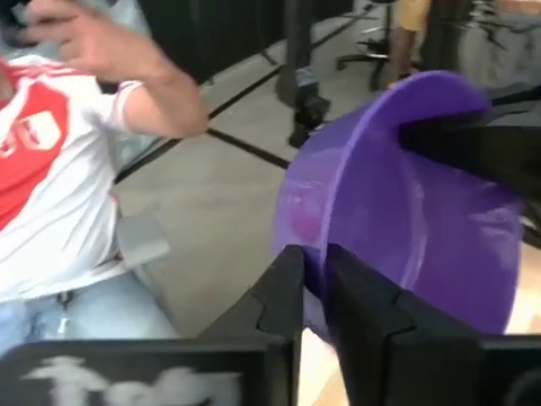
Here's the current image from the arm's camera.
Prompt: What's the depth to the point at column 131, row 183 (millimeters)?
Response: 2207 mm

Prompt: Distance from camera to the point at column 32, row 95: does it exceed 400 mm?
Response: Yes

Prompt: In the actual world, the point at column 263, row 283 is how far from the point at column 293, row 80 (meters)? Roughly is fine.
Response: 0.63 m

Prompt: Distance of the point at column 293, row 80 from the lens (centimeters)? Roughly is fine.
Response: 66 cm

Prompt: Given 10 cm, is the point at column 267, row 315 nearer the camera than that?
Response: Yes

